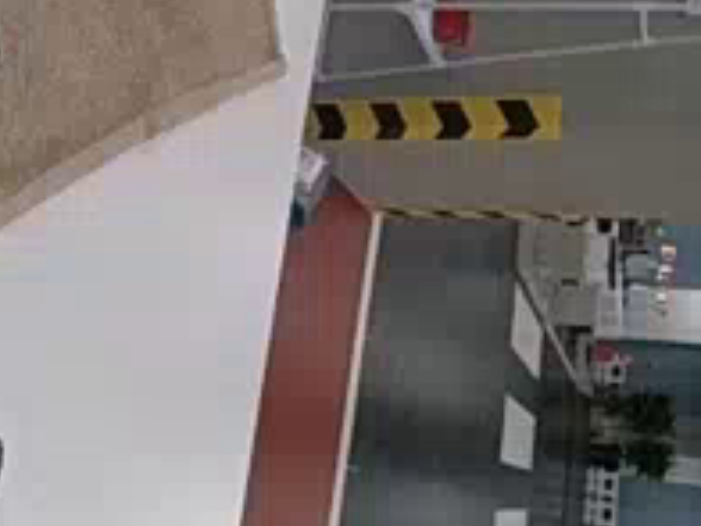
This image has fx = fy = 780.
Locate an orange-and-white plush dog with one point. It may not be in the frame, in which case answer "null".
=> null
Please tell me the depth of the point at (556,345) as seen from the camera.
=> 9.62 m
